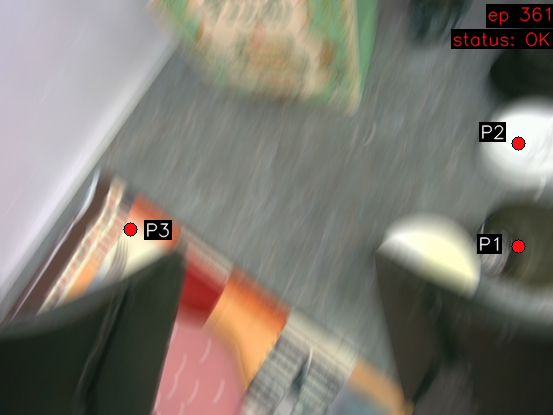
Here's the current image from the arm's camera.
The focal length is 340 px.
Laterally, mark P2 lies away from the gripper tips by 27cm to the right.
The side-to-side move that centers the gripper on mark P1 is 27cm to the right.
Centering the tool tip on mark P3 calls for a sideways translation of 22cm to the left.
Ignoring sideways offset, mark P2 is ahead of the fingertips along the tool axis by 21cm.
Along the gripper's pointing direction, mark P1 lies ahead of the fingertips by 13cm.
